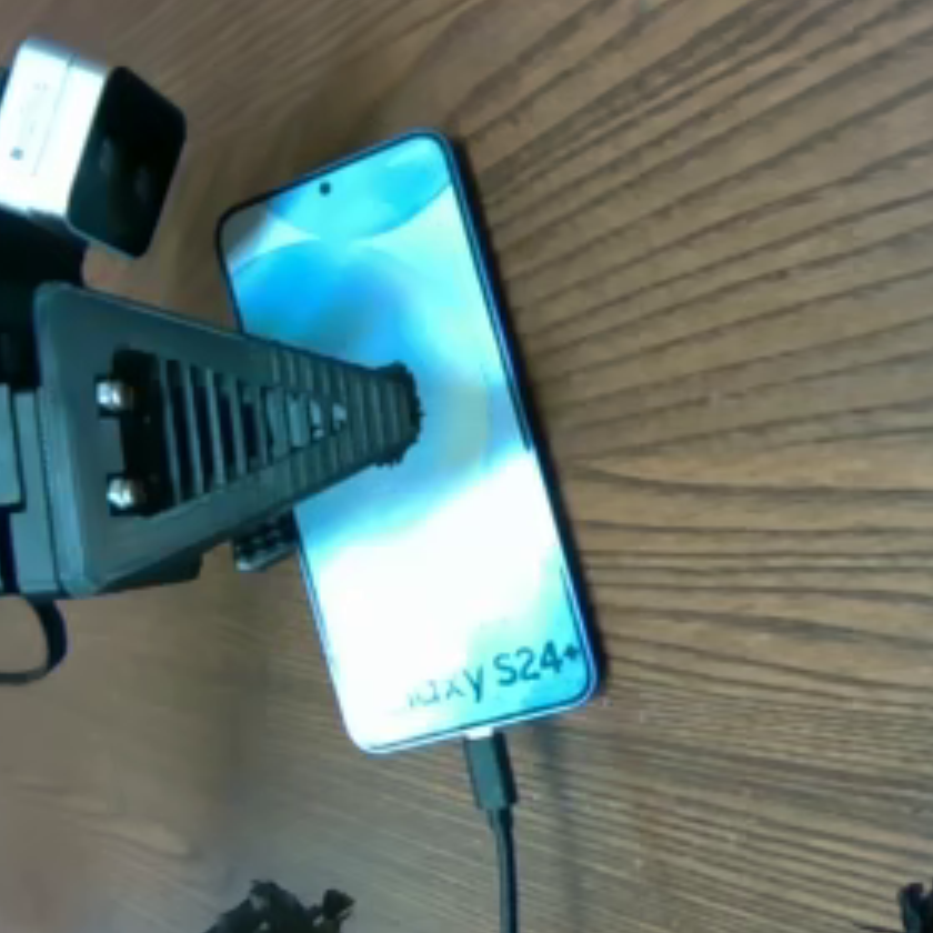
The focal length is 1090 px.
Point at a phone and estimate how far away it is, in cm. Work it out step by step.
Position in the image: (444, 591)
Edge pixels: (327, 167), (480, 726)
Size in pixels = √((480 − 327)² + (726 − 167)²) = 580 px
Physical size ≈ 16.4 cm
Depth = focal length × physical size ÷ size in pixels = 1090 × 16.4 ÷ 580 = 30.8 cm
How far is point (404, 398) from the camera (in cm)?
25.2
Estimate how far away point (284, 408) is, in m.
0.244
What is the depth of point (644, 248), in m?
0.254
